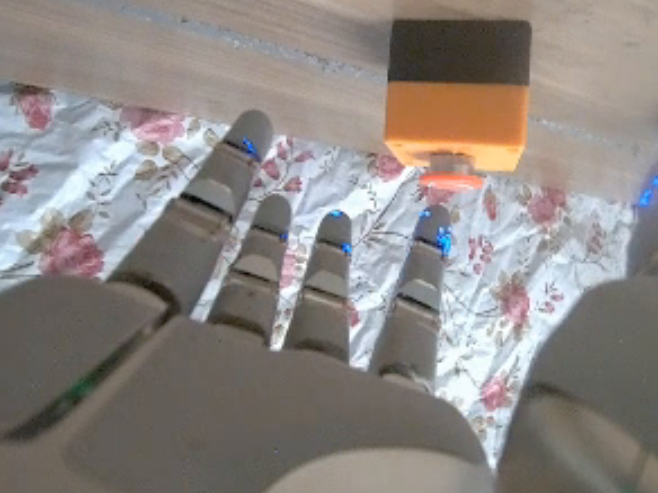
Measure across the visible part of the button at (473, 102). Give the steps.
True size ≈ 7.5 cm
Edges: (387, 99), (529, 105)
Apparent size = sqrt((529 - 387)^2 + (105 - 99)^2) = 142 px
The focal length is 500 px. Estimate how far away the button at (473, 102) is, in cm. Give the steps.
Distance from the camera = focal length * true size / apparent size = 500 * 7.5 / 142 = 26.4 cm
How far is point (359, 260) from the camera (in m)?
0.657
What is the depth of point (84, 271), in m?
0.515
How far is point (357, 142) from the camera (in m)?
0.597
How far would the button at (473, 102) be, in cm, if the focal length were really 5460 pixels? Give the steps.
Distance from the camera = focal length * true size / apparent size = 5460 * 7.5 / 142 = 288.4 cm
